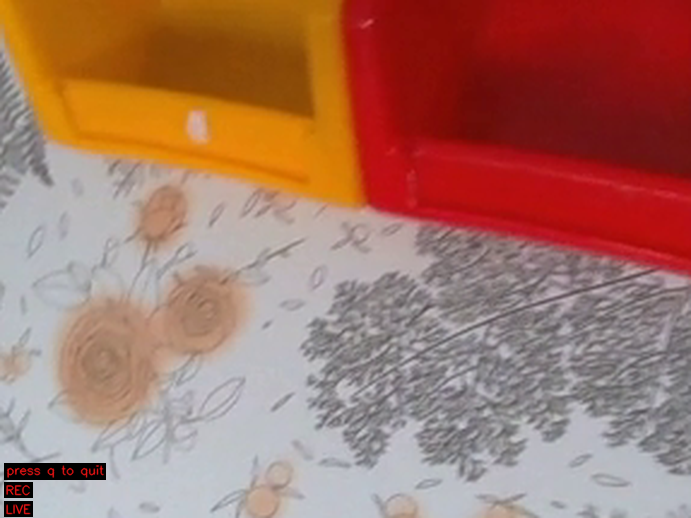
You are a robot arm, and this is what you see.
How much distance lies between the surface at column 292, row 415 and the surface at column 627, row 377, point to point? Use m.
0.105 m

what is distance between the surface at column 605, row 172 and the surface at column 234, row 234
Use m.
0.134 m

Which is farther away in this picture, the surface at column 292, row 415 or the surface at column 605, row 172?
the surface at column 292, row 415

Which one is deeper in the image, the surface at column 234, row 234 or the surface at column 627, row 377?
the surface at column 234, row 234

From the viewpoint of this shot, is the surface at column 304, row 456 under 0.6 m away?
yes

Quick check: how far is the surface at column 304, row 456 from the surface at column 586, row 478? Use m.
0.088 m

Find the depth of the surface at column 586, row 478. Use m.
0.273 m

